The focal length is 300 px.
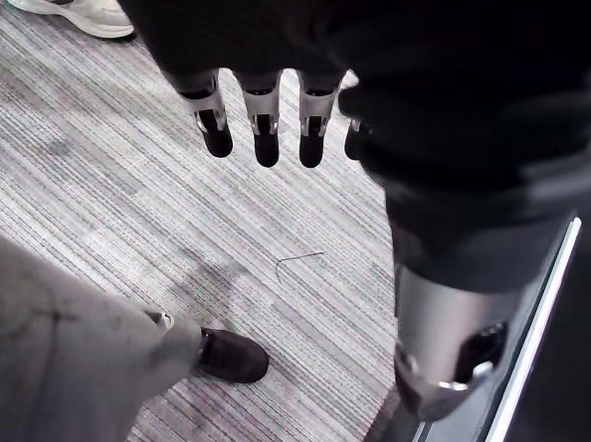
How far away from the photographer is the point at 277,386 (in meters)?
0.472

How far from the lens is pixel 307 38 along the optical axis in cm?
6.7

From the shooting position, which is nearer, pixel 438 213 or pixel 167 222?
pixel 438 213

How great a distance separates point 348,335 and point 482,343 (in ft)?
1.571

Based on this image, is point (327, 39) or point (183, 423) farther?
point (183, 423)

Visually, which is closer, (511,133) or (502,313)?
(511,133)

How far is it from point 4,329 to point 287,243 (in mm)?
462

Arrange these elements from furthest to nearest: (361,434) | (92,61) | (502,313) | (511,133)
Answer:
1. (92,61)
2. (361,434)
3. (502,313)
4. (511,133)

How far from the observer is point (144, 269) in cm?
49.1

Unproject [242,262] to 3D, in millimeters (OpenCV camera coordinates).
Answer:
(-94, 74, 531)

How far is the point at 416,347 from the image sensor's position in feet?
0.291

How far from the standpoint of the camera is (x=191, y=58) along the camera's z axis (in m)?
0.085

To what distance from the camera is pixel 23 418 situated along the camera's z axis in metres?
0.118

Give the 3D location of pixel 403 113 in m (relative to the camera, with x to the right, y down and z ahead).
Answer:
(0.022, -0.021, 0.061)

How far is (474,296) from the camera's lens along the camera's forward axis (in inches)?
2.85

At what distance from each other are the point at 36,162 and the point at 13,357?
1.750 ft

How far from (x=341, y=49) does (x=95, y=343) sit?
0.181 m

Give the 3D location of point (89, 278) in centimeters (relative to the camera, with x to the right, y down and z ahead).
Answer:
(-32.0, 9.0, 46.9)

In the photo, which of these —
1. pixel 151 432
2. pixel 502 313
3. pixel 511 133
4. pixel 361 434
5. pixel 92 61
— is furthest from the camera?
pixel 92 61

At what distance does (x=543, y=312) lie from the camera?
45.0 centimetres

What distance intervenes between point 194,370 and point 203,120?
43.0 cm

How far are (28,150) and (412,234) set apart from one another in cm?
65.9

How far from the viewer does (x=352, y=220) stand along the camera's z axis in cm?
61.3
